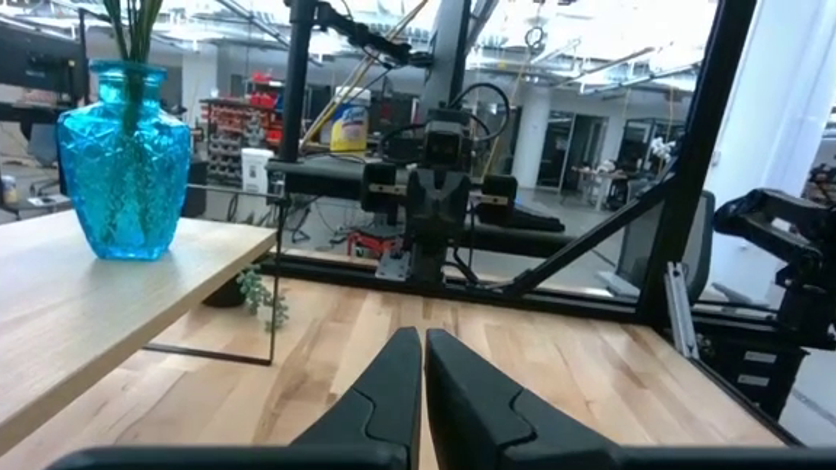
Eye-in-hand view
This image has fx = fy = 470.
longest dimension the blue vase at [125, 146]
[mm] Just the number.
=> 126
